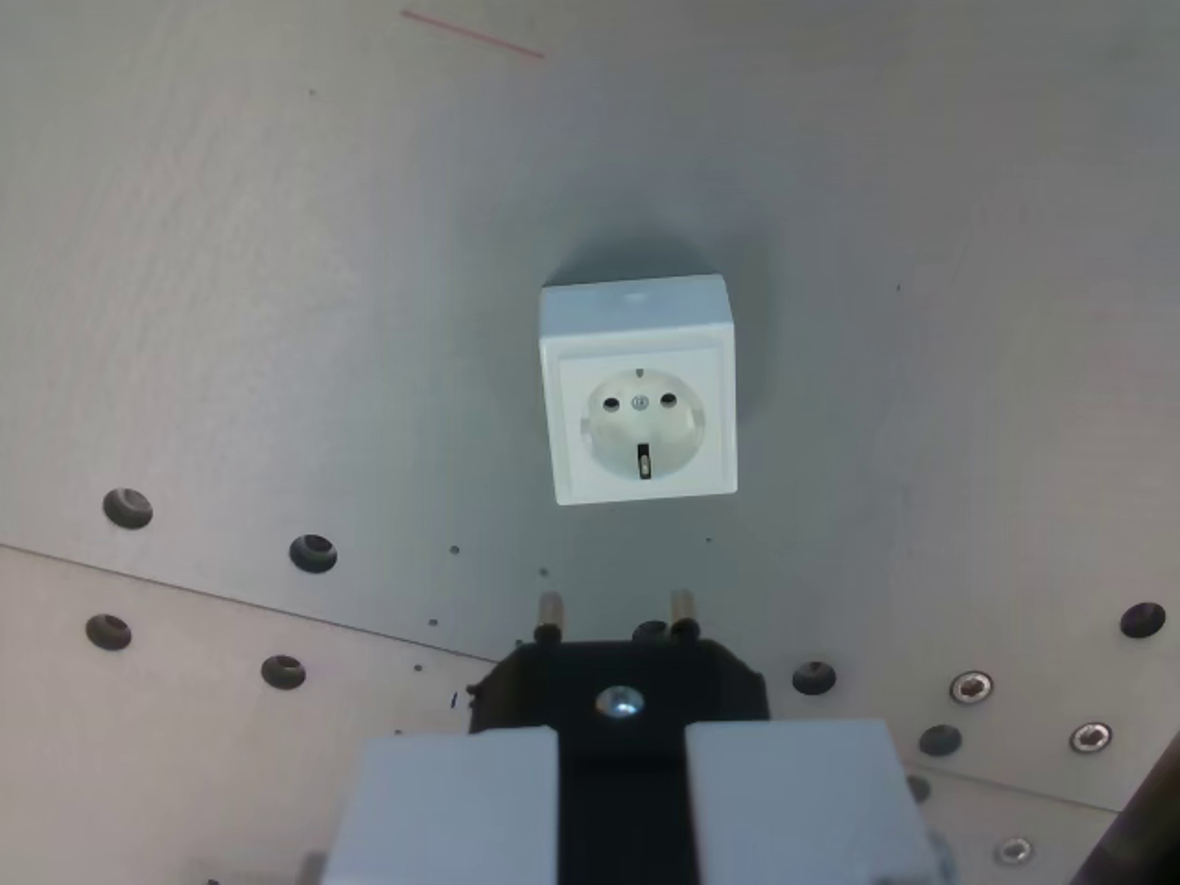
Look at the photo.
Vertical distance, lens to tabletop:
368 mm
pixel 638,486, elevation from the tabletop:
48 mm
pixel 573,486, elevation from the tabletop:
48 mm
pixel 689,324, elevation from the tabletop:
42 mm
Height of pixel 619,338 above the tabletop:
46 mm
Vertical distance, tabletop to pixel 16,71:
0 mm
